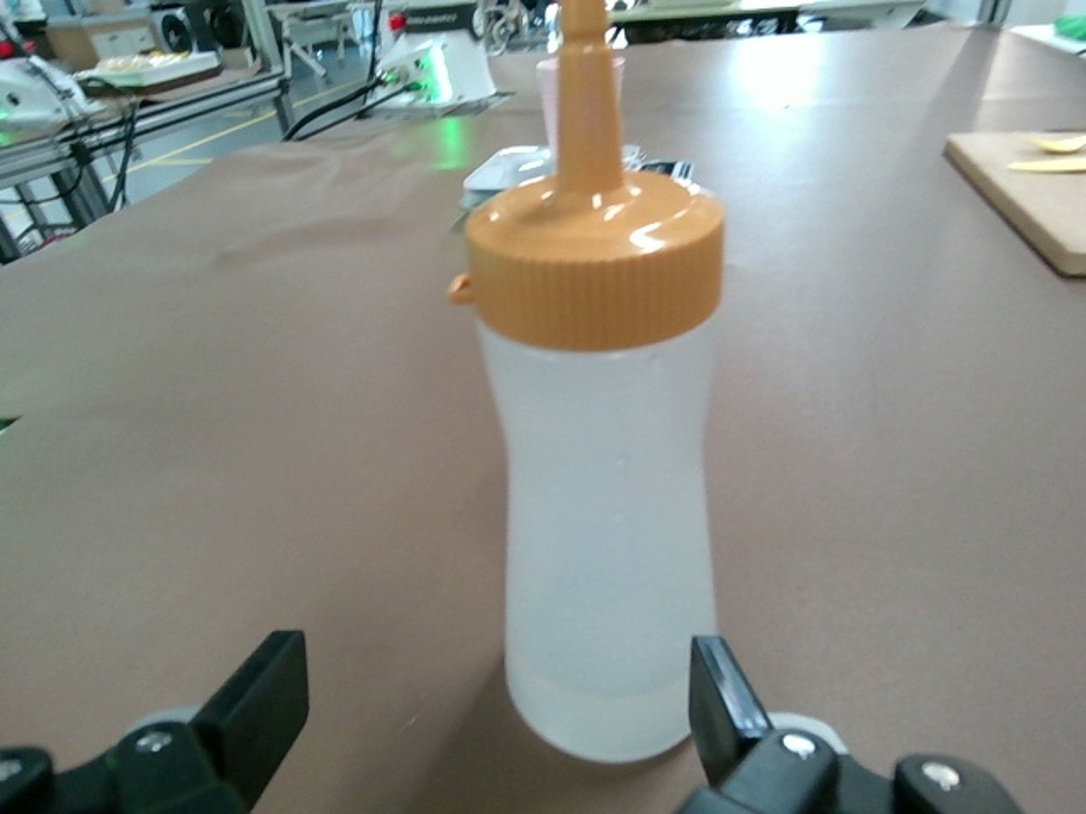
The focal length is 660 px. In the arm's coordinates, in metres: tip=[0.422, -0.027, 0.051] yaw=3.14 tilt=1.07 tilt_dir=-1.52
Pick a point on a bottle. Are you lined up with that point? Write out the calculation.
Bottle: at (603, 492)
Spot straight below the gripper: (530, 764)
Error right in the image ≈ 0.027 m
Error up in the image ≈ 0.007 m
Image right, in the arm's axes = (cos(yaw), sin(yaw)) = (cos(3.14), sin(3.14)) = (-1.000, 0.002)
Image up, in the arm's axes = (-sin(yaw), cos(yaw)) = (-0.002, -1.000)
Move = error right × image right + error up × image up = 0.027 × (-1.000, 0.002) + 0.007 × (-0.002, -1.000) = (-0.027, -0.007) m
Goal = tip + move = (0.422, -0.027) + (-0.027, -0.007) = (0.395, -0.034) m
Distance to move = √((-0.027)² + (-0.007)²) = 0.028 m
Lined up (within 0.02 m)? 0.028 ≥ 0.02, so no
